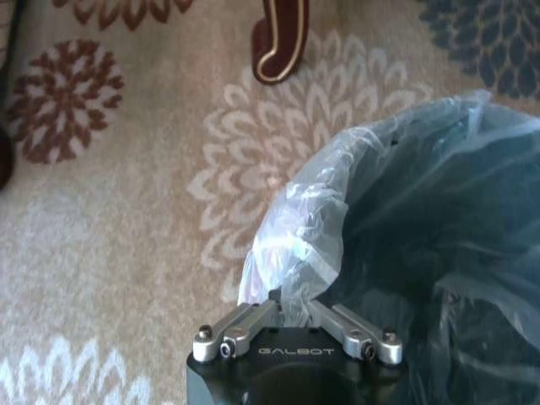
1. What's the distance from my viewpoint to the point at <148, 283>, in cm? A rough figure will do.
43 centimetres
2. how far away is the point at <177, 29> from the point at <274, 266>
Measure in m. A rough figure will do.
0.54 metres
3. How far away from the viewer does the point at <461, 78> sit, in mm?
496 millimetres
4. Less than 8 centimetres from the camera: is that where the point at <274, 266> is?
No
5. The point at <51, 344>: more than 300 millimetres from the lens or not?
Yes
